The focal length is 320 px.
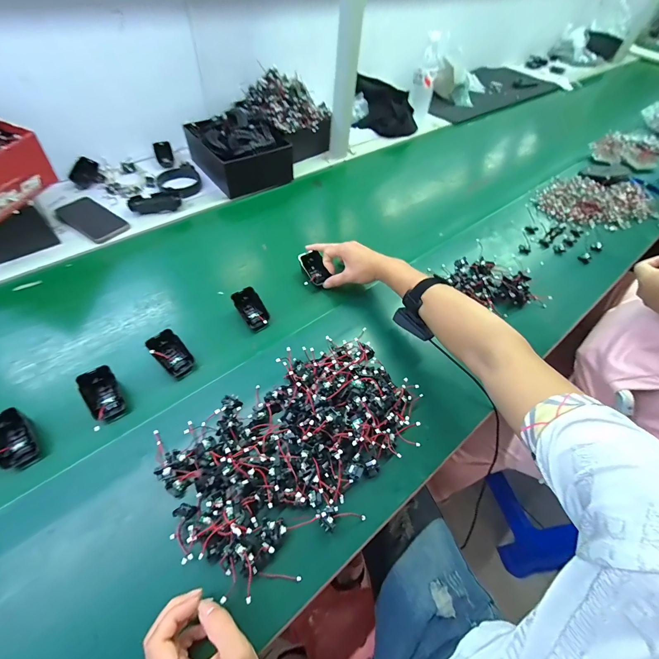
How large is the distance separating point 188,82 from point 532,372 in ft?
3.28

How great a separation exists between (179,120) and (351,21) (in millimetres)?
482

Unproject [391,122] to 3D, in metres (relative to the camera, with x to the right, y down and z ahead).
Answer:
(0.193, -0.645, 1.007)

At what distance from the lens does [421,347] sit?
587mm

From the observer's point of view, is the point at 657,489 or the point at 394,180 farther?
the point at 394,180

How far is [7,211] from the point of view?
21.09 inches

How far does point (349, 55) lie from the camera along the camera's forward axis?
75.6cm

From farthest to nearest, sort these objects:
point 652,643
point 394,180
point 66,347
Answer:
point 394,180
point 66,347
point 652,643

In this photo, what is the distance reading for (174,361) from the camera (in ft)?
1.65

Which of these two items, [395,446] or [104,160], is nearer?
[395,446]

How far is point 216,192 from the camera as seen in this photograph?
0.79 metres

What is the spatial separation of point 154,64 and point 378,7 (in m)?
1.50

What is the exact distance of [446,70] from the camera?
120.6 centimetres

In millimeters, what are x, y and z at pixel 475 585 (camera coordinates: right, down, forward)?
(222, 390, 493)

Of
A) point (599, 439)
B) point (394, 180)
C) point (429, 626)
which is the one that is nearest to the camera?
point (599, 439)

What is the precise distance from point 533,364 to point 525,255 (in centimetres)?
48.4

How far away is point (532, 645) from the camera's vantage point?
0.27 m

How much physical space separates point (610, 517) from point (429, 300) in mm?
298

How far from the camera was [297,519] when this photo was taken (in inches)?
15.32

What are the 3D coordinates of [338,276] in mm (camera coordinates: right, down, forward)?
(17, -95, 583)

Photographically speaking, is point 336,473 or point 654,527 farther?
point 336,473

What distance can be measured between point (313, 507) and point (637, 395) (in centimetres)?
54.0

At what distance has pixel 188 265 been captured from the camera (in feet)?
3.72
